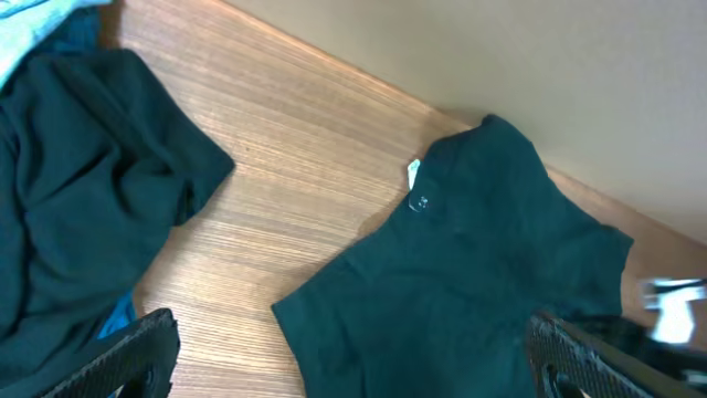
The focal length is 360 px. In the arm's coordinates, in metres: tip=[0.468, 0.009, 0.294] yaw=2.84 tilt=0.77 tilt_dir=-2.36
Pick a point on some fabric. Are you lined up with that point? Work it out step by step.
Fabric: pixel (114, 169)
Going straight down, the gripper lands at: (229, 285)
Offset right in the picture: about -0.100 m
Offset up in the picture: about 0.090 m
Picture right, in the arm's axes = (cos(yaw), sin(yaw)) = (cos(2.84), sin(2.84)) = (-0.955, 0.297)
Picture up, in the arm's axes = (-sin(yaw), cos(yaw)) = (-0.297, -0.955)
Move = offset right * picture right + offset up * picture up = -0.100 * (-0.955, 0.297) + 0.090 * (-0.297, -0.955) = (0.069, -0.116) m
Target = tip + move = (0.468, 0.009) + (0.069, -0.116) = (0.537, -0.107) m
Length of the move = sqrt(0.069^2 + (-0.116)^2) = 0.135 m
Lined up (within 0.02 m)? 0.135 >= 0.02, so no
